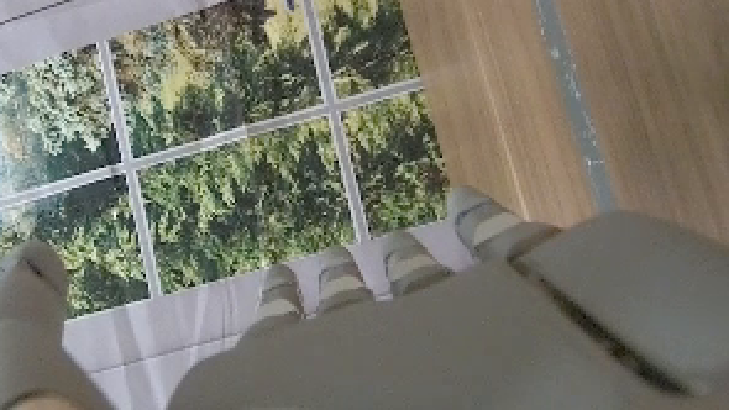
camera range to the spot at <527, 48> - 28.7 cm
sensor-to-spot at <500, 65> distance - 32.5 cm
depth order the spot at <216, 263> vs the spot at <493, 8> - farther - the spot at <216, 263>
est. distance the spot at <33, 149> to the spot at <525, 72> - 43.0 cm
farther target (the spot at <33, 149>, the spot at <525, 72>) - the spot at <33, 149>
